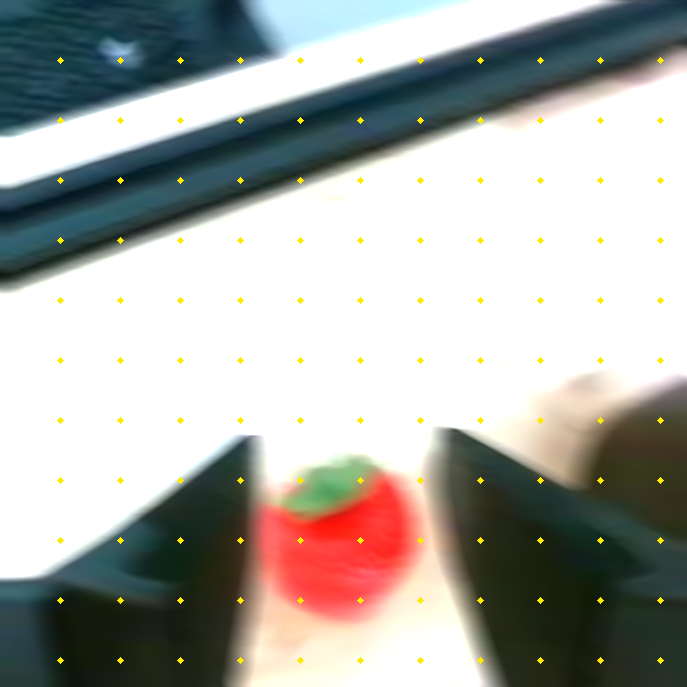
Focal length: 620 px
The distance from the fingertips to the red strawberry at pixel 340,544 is 3.6 cm.
